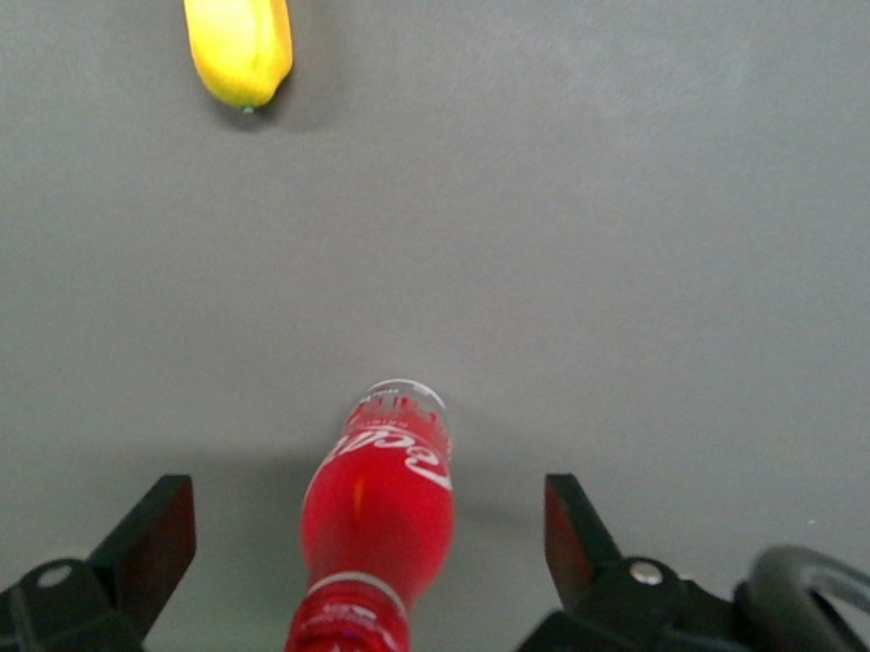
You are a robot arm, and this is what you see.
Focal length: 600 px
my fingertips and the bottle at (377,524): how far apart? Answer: 1.3 centimetres
